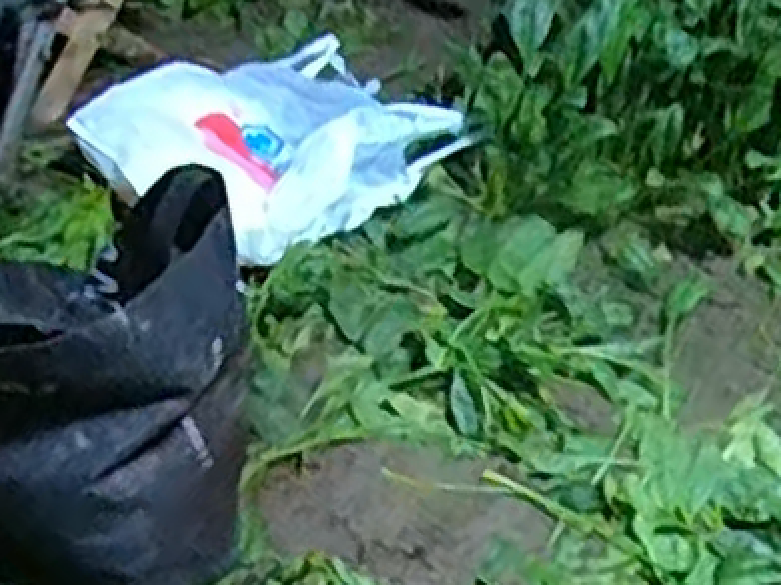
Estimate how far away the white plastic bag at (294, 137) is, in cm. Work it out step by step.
Edge pixels: (66, 121), (474, 140)
Real span ≈ 40.4 cm
Apparent span = √((474 − 66)² + (140 − 121)²) = 408 px
Focal length ≈ 1260 px
Distance = focal length × real span ÷ apparent span = 1260 × 40.4 ÷ 408 = 124.8 cm
